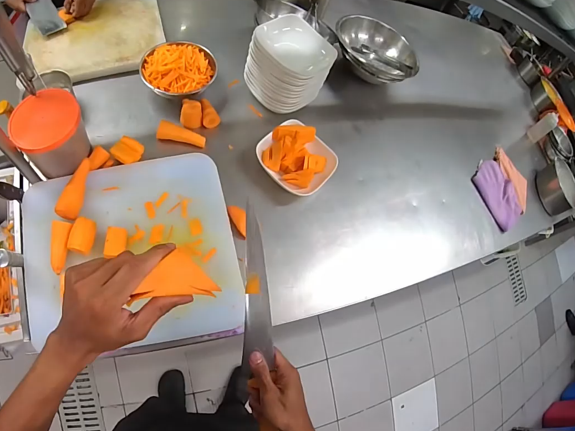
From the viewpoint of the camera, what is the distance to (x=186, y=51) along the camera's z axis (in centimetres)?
66.6

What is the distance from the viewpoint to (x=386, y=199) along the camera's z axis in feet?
2.585

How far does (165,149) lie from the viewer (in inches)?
27.23

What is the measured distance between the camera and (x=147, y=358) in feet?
3.918

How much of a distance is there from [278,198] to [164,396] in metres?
0.948

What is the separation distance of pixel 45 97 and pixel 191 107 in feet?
1.000

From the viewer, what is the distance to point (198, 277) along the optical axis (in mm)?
275

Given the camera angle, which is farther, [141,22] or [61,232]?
[141,22]

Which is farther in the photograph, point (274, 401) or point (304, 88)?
point (304, 88)

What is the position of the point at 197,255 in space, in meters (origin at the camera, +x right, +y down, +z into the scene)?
(-0.155, 0.069, 0.572)

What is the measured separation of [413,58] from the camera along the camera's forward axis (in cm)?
87.5

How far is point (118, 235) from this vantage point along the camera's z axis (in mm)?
522

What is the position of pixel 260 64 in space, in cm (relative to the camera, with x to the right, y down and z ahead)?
(-3.9, -30.9, 65.7)

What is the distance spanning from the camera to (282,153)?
0.698 metres

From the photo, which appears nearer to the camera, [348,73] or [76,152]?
[76,152]

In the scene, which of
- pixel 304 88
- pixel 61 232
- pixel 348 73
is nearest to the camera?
pixel 61 232

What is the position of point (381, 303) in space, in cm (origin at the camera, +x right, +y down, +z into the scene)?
(48.2, 41.2, 160.4)

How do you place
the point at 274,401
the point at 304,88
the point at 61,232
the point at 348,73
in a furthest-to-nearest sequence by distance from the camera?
the point at 348,73 > the point at 304,88 > the point at 61,232 > the point at 274,401

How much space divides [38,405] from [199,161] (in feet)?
1.685

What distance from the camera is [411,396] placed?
1.504 m

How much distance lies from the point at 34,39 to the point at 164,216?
65.2 cm

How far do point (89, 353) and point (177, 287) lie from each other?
11.2 cm

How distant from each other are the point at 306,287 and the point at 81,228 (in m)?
0.431
